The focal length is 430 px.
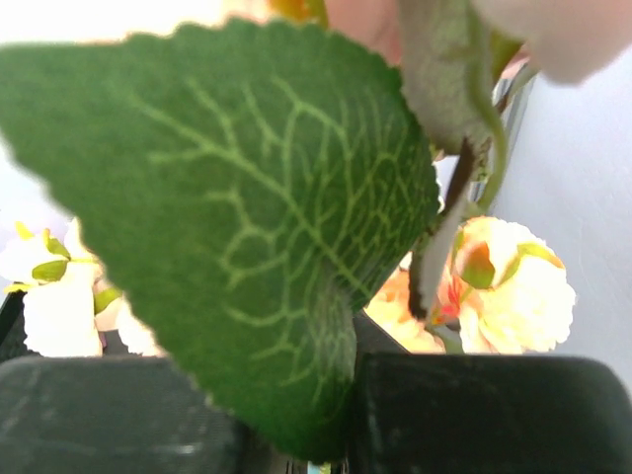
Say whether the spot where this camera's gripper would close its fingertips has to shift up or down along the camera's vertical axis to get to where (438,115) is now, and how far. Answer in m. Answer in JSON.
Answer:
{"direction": "up", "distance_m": 0.039}

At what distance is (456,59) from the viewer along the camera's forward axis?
0.230 ft

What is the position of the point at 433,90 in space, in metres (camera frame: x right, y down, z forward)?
(0.020, -0.025, 0.072)

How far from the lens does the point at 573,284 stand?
1.583 feet

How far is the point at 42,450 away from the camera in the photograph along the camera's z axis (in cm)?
3.1

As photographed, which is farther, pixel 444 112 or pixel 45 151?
pixel 444 112

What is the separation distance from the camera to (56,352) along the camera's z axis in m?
0.261

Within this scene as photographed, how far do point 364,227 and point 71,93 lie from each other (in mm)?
45

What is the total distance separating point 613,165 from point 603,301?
142 mm

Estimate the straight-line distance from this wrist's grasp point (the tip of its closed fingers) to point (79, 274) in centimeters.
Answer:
19.6

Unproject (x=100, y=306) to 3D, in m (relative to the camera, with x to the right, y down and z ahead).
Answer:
(-0.141, 0.045, 0.282)

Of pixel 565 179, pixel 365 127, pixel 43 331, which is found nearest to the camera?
pixel 365 127

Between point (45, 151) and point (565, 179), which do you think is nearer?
point (45, 151)

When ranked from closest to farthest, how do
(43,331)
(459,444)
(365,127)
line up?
(459,444) → (365,127) → (43,331)

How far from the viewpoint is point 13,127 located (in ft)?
0.116

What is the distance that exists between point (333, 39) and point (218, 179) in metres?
0.026

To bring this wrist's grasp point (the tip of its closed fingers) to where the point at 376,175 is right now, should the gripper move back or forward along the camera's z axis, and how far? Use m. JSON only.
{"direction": "back", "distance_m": 0.082}

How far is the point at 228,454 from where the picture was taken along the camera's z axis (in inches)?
1.28

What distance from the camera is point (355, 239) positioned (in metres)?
0.068

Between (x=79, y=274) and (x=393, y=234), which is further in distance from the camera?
(x=79, y=274)

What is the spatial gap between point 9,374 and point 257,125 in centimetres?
3.2

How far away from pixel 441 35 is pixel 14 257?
9.83 inches

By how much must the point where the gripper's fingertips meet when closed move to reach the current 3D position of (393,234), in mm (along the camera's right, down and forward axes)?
(12, -18, -70)

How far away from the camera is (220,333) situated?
48 millimetres

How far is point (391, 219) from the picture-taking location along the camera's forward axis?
76 millimetres

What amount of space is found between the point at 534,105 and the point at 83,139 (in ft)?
1.956

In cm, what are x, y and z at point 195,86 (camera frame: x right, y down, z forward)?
(-1.2, -1.5, 4.2)
